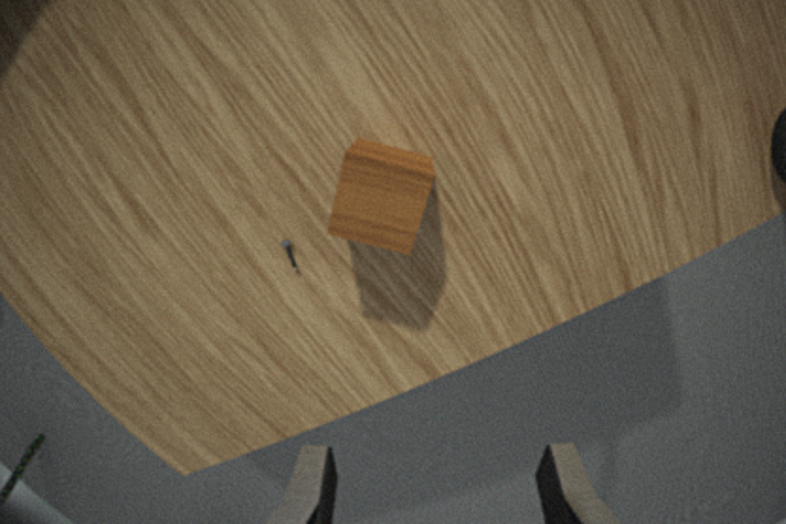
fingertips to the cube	7.8 inches
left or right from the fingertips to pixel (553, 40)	right
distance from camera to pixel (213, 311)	15.8 inches
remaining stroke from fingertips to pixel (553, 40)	10.1 inches
